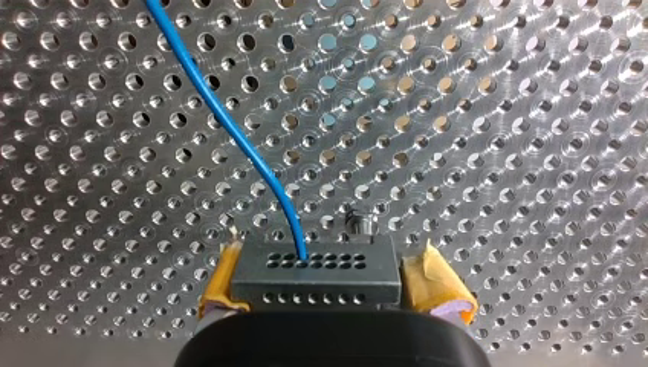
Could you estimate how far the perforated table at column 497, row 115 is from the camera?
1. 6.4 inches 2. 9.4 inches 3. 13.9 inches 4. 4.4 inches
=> 2
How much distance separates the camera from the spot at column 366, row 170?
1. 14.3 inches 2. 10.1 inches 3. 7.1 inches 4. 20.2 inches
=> 2
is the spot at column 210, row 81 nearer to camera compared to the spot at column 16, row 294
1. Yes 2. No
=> 1
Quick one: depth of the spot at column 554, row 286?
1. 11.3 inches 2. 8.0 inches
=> 1
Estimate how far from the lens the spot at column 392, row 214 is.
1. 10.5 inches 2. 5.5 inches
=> 1
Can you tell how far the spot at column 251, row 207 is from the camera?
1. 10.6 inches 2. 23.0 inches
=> 1
